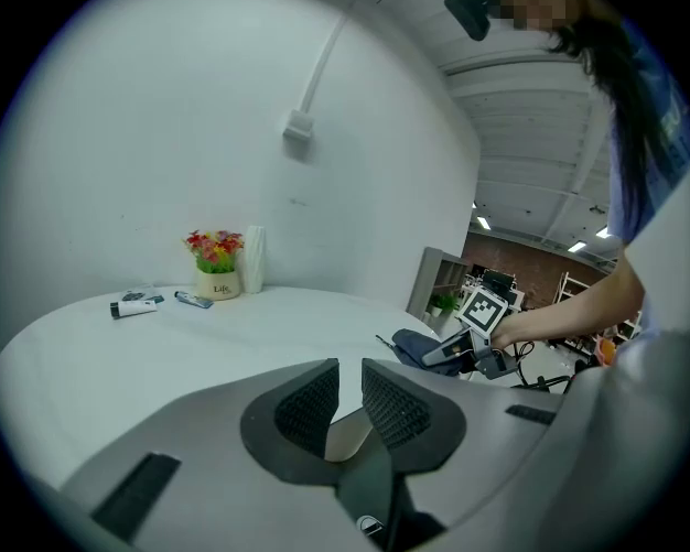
**Could you estimate how far the cloth at (419,347) is from the camera?
[A] 104.8 centimetres
[B] 33.0 centimetres
[C] 18.6 centimetres
[D] 58.8 centimetres**
[B] 33.0 centimetres

**Could you estimate how far point (446,400) is from the camera?
[A] 2.7 centimetres
[B] 22.0 centimetres
[C] 5.5 centimetres
[D] 11.0 centimetres**
[C] 5.5 centimetres

**Could you estimate how far point (299,355) is from the camera?
[A] 14.7 centimetres
[B] 30.5 centimetres
[C] 63.3 centimetres
[D] 131.5 centimetres**
[B] 30.5 centimetres

